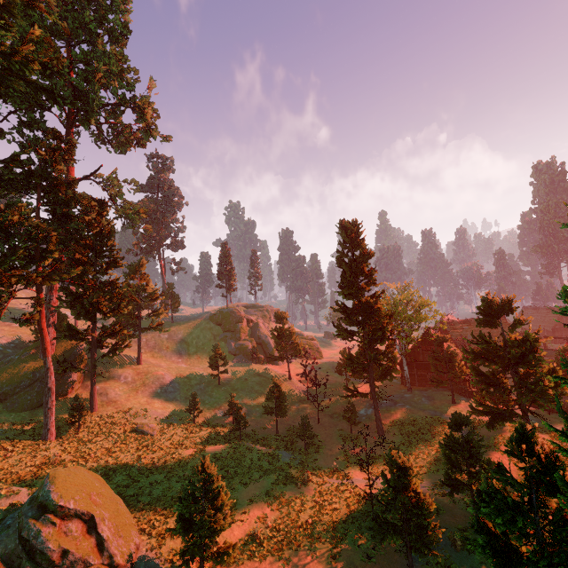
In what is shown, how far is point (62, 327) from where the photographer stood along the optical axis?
128 feet

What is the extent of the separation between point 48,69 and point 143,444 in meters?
37.3

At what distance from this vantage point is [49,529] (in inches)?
494

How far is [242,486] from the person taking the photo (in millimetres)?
22078

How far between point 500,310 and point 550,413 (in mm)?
18219

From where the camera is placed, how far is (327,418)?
36.7 metres

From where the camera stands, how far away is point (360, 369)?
33.8m

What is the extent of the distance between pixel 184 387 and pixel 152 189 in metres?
53.0

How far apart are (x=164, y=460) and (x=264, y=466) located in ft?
28.1

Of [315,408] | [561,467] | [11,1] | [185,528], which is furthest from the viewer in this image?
[315,408]

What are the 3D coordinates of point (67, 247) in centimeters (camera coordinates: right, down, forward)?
(-2170, -368, 2841)

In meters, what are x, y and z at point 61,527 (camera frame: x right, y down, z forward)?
(-10.12, 11.08, 12.92)

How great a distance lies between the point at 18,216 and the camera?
22.0m

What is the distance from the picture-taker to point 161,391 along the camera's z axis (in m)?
38.5

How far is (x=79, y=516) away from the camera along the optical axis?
13.5 m

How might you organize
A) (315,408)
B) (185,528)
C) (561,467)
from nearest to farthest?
(561,467) < (185,528) < (315,408)

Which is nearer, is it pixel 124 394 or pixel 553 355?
pixel 124 394

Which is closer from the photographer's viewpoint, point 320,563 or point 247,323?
point 320,563

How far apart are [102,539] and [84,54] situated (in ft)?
153

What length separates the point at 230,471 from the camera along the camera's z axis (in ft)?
77.8

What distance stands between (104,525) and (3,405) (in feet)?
82.5

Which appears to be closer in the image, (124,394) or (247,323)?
(124,394)

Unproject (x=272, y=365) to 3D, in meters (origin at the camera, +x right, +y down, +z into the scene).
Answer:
(-2.19, 16.00, 55.97)
